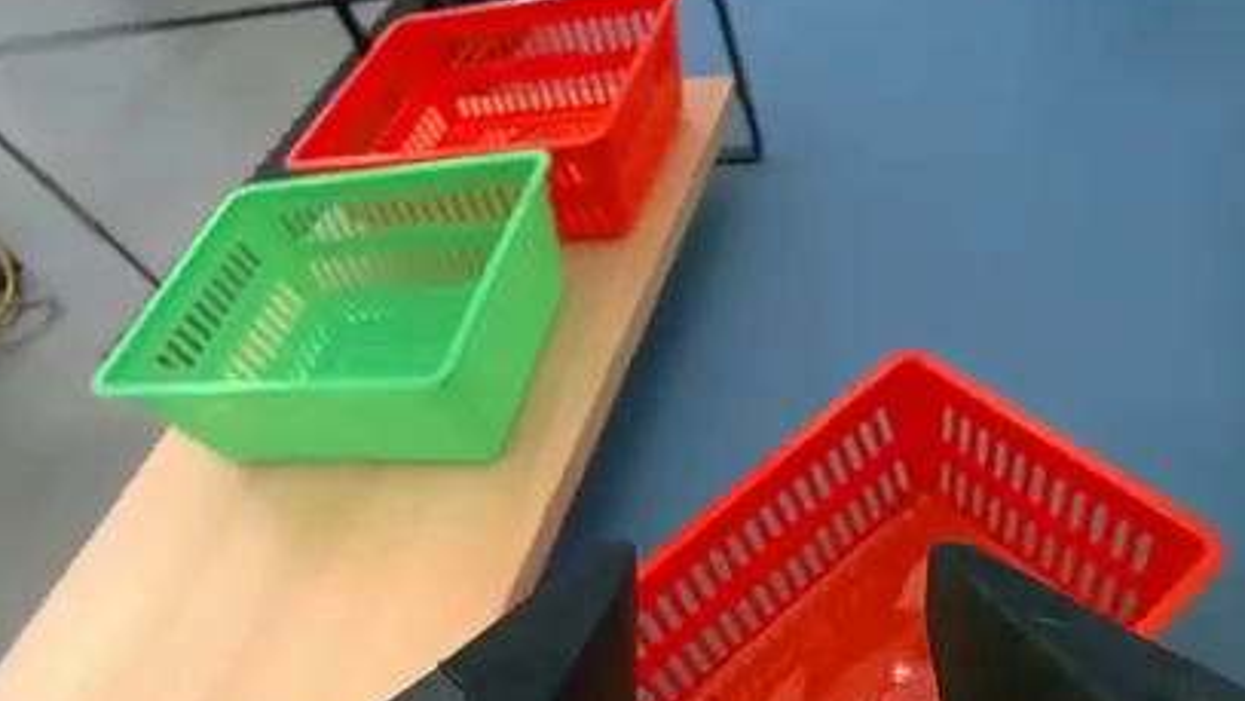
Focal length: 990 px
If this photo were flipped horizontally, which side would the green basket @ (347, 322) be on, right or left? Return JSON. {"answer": "right"}
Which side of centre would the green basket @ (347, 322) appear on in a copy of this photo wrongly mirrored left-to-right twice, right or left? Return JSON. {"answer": "left"}
